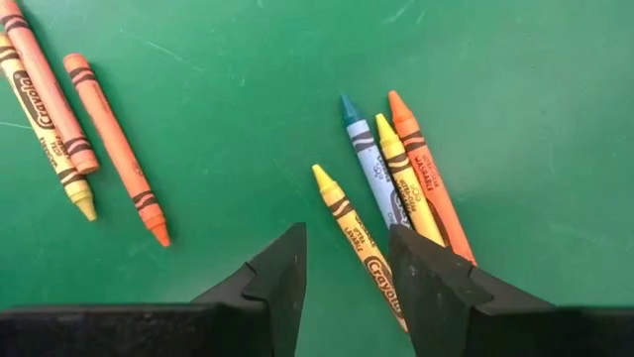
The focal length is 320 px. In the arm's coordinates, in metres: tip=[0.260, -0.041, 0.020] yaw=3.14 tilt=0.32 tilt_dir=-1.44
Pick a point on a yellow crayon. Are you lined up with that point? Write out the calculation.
Yellow crayon: pixel (349, 223)
Where the gripper would land: (347, 226)
Offset right in the image ≈ 0.001 m
Offset up in the image ≈ 0.001 m
Image right, in the arm's axes = (cos(yaw), sin(yaw)) = (cos(3.14), sin(3.14)) = (-1.000, 0.002)
Image up, in the arm's axes = (-sin(yaw), cos(yaw)) = (-0.002, -1.000)
Move = offset right × image right + offset up × image up = 0.001 × (-1.000, 0.002) + 0.001 × (-0.002, -1.000) = (-0.001, -0.001) m
Target = tip + move = (0.260, -0.041) + (-0.001, -0.001) = (0.259, -0.042) m
Length of the move = √((-0.001)² + (-0.001)²) = 0.001 m
Lined up (within 0.02 m)? 0.001 < 0.02, so yes
